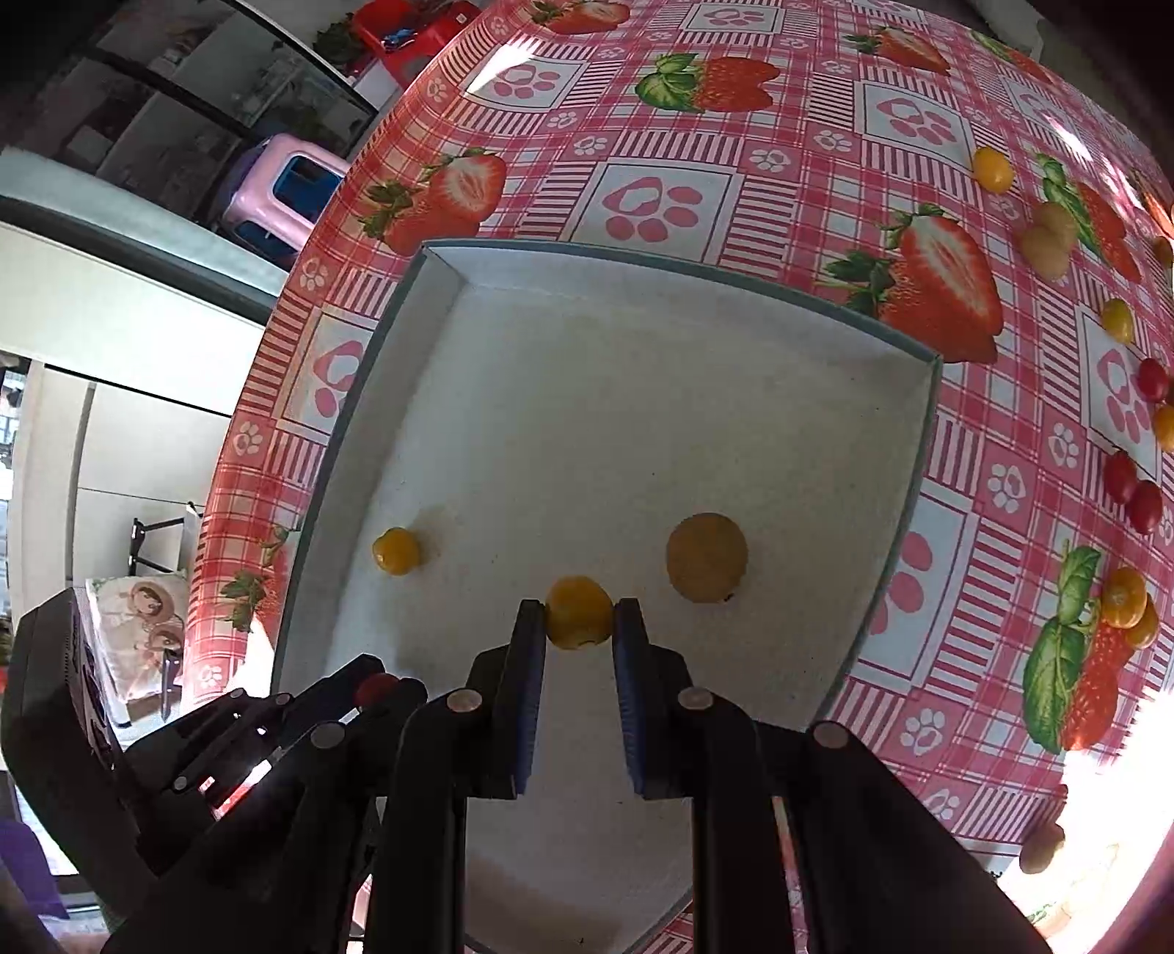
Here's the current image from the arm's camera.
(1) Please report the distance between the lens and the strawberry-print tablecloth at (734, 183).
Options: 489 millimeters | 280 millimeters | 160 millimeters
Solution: 160 millimeters
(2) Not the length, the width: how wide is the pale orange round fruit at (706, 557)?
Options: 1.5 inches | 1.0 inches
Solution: 1.0 inches
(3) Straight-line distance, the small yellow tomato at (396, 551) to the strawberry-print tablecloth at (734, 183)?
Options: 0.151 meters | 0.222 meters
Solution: 0.222 meters
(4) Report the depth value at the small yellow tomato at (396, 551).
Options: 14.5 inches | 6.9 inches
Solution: 6.9 inches
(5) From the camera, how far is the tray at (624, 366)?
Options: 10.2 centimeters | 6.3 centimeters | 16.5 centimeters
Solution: 16.5 centimeters
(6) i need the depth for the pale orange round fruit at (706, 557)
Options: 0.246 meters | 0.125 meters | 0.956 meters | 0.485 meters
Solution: 0.125 meters
